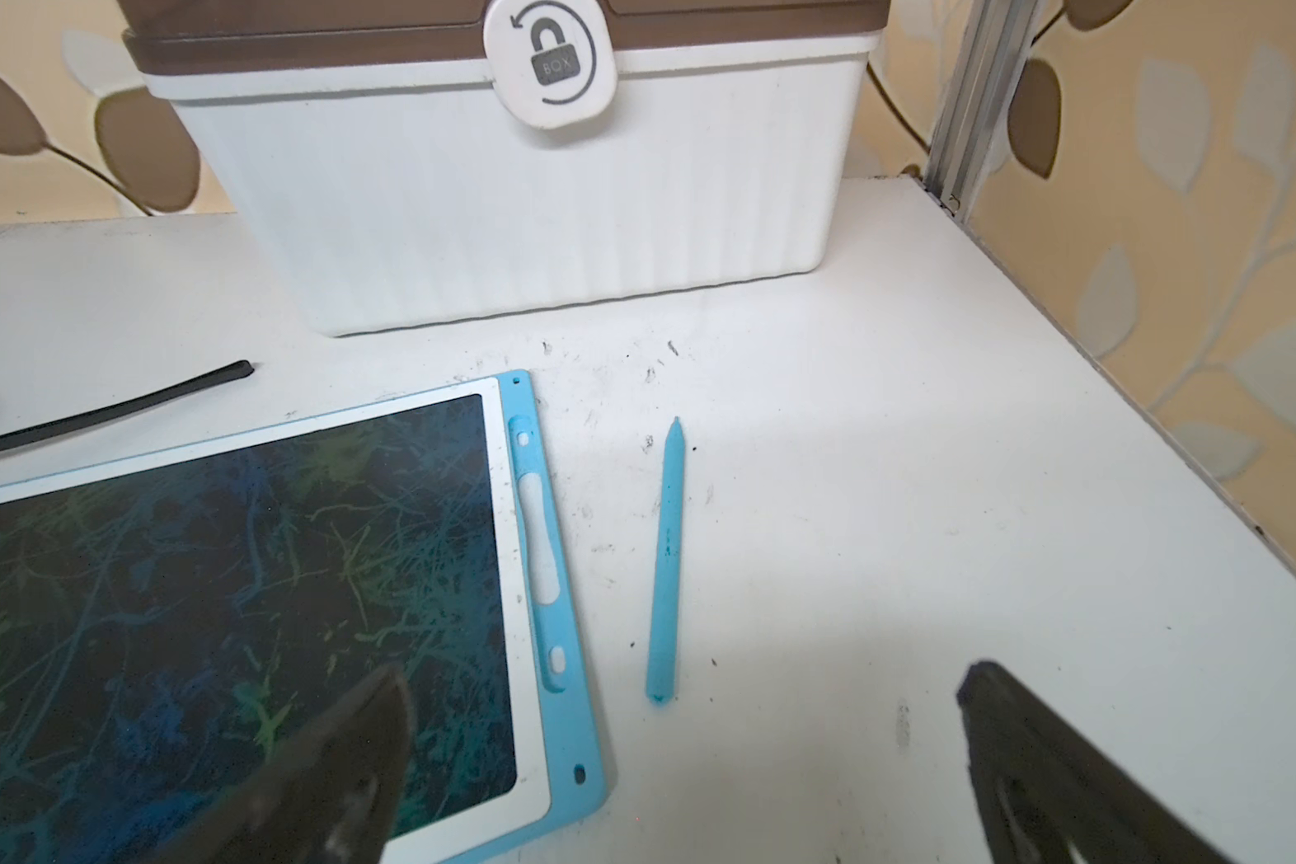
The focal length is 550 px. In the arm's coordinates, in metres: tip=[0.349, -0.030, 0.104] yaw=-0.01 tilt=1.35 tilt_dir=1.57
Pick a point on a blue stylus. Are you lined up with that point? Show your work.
Blue stylus: pixel (664, 605)
Where the gripper would land if lowered straight down: (677, 852)
Offset right in the image ≈ -0.005 m
Offset up in the image ≈ 0.066 m
Image right, in the arm's axes = (cos(yaw), sin(yaw)) = (cos(-0.01), sin(-0.01)) = (1.000, -0.010)
Image up, in the arm's axes = (-sin(yaw), cos(yaw)) = (0.010, 1.000)
Move = offset right * image right + offset up * image up = -0.005 * (1.000, -0.010) + 0.066 * (0.010, 1.000) = (-0.004, 0.066) m
New position = tip + move = (0.349, -0.030) + (-0.004, 0.066) = (0.345, 0.036) m
Length of the move = sqrt((-0.004)^2 + 0.066^2) = 0.066 m
Lined up (within 0.02 m)? 0.066 >= 0.02, so no
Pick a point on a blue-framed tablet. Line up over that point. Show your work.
Blue-framed tablet: pixel (125, 615)
Where the gripper would land if lowered straight down: (677, 852)
Offset right in the image ≈ -0.197 m
Offset up in the image ≈ 0.061 m
Image right, in the arm's axes = (cos(yaw), sin(yaw)) = (cos(-0.01), sin(-0.01)) = (1.000, -0.010)
Image up, in the arm's axes = (-sin(yaw), cos(yaw)) = (0.010, 1.000)
Move = offset right * image right + offset up * image up = -0.197 * (1.000, -0.010) + 0.061 * (0.010, 1.000) = (-0.196, 0.063) m
New position = tip + move = (0.349, -0.030) + (-0.196, 0.063) = (0.153, 0.033) m
Length of the move = sqrt((-0.196)^2 + 0.063^2) = 0.206 m
Lined up before moving (within 0.02 m)? 0.206 >= 0.02, so no
